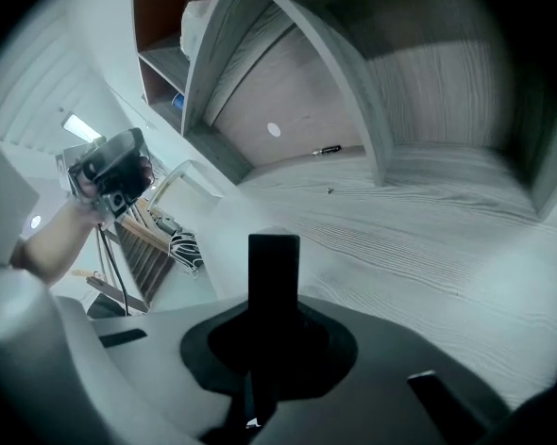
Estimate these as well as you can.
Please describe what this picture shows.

The picture is a wide-angle view of a pale wood-grain surface and shelving with a small dark pen-like object on it, a person's hand holding a dark device at the left, and part of the camera's own gripper in the foreground.

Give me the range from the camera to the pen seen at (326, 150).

34.7 cm

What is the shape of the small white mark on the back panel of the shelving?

The white mark is roughly oval.

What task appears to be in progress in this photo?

A hand-held device appears to be in use near a wooden shelving unit, although the exact task is unclear.

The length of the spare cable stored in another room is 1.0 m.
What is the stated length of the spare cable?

The stated length of the spare cable is 1.0 m.

